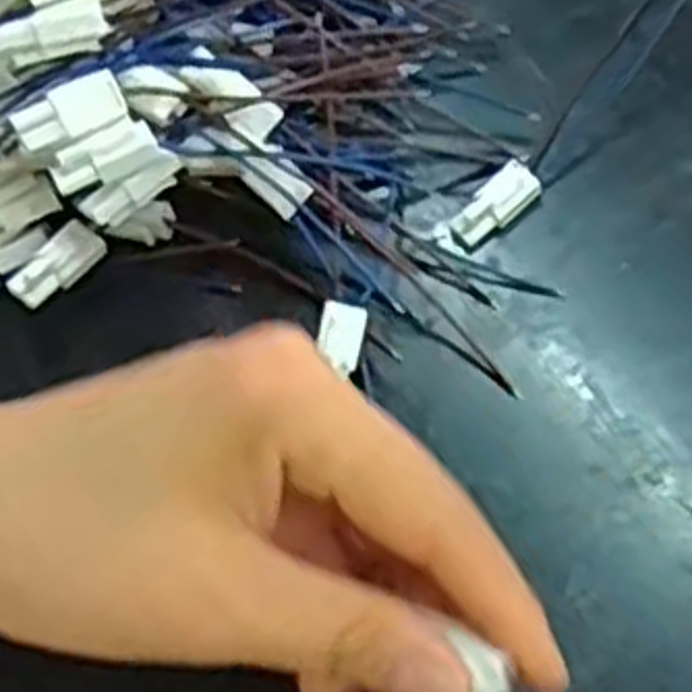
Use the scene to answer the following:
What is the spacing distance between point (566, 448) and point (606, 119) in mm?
97

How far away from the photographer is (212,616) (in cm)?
23.3

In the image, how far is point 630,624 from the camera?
0.286m

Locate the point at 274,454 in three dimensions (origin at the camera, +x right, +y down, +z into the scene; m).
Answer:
(-0.013, 0.020, 0.229)

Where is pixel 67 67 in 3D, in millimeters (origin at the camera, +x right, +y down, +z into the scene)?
(-63, -63, 310)

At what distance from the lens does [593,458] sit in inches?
11.99

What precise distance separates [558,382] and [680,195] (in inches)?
2.52

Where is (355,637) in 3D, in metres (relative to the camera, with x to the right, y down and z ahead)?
(0.002, 0.055, 0.238)

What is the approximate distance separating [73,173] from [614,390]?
0.139 meters

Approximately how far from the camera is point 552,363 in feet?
1.040

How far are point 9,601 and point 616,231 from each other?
0.597 feet

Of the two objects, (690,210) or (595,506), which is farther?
(690,210)

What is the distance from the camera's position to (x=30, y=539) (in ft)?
0.736

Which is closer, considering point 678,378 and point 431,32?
point 678,378

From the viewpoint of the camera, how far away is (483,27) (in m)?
0.359

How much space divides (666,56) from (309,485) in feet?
0.602

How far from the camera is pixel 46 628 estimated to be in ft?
0.770

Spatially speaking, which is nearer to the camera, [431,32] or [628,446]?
[628,446]

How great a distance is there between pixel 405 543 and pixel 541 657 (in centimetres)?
3.9

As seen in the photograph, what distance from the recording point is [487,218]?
332mm

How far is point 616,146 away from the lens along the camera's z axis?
34.4 centimetres
